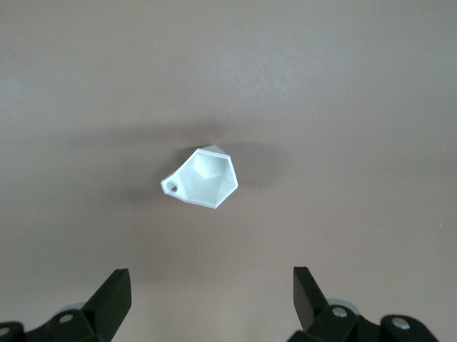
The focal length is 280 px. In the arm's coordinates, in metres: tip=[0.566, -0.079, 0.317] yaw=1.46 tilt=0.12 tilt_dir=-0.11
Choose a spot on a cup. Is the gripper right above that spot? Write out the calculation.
Cup: at (203, 177)
Where the gripper would land: (221, 164)
Offset right in the picture ≈ -0.030 m
Offset up in the picture ≈ -0.022 m
Picture right, in the arm's axes = (cos(yaw), sin(yaw)) = (cos(1.46), sin(1.46)) = (0.111, 0.994)
Picture up, in the arm's axes = (-sin(yaw), cos(yaw)) = (-0.994, 0.111)
Move = offset right × picture right + offset up × picture up = -0.030 × (0.111, 0.994) + (-0.022) × (-0.994, 0.111) = (0.019, -0.032) m
Goal = tip + move = (0.566, -0.079) + (0.019, -0.032) = (0.585, -0.111) m
Distance to move = √(0.019² + (-0.032)²) = 0.037 m
Lined up (within 0.02 m)? 0.037 ≥ 0.02, so no
